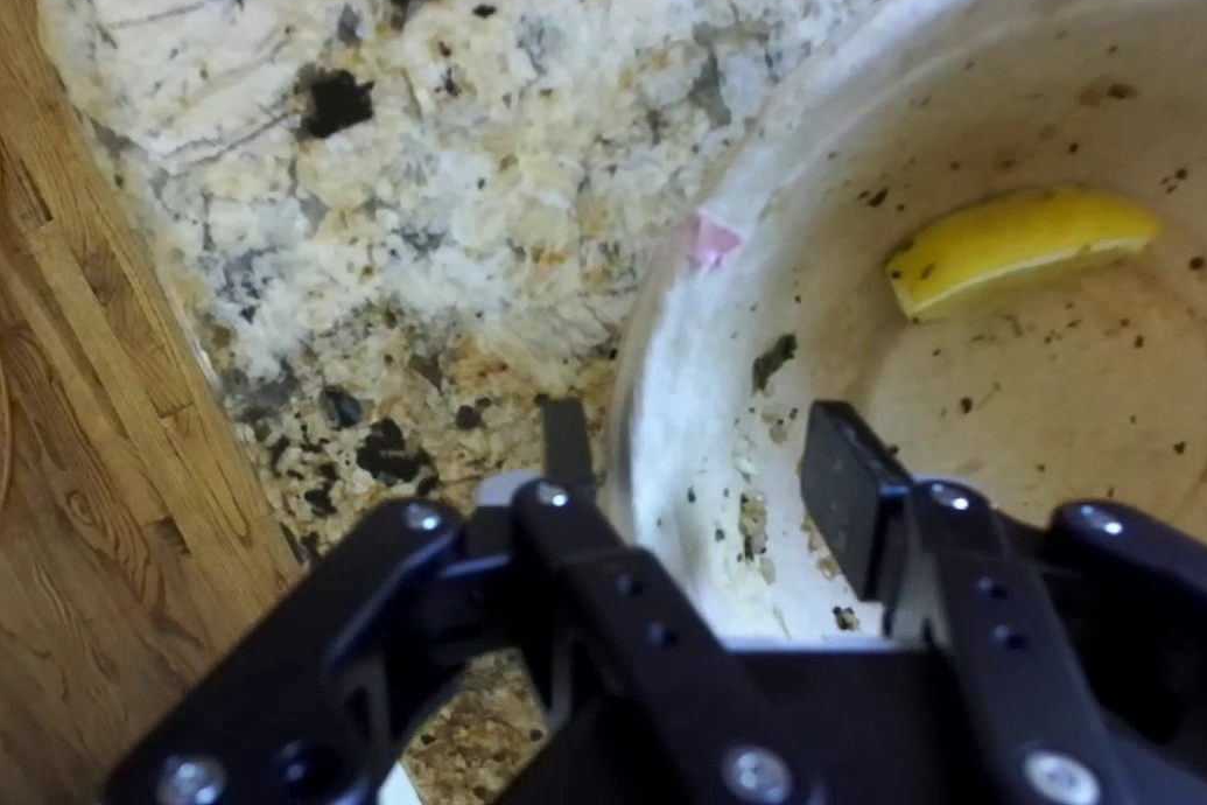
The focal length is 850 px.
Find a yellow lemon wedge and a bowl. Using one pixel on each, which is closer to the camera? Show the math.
Yellow lemon wedge: pixel (1030, 237), depth ≈ 19.6 cm
Bowl: pixel (1024, 74), depth ≈ 17.2 cm
Compare the depths: 17.2 < 19.6
Closer: bowl
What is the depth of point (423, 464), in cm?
24.3
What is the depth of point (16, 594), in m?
1.380
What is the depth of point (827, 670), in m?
0.093
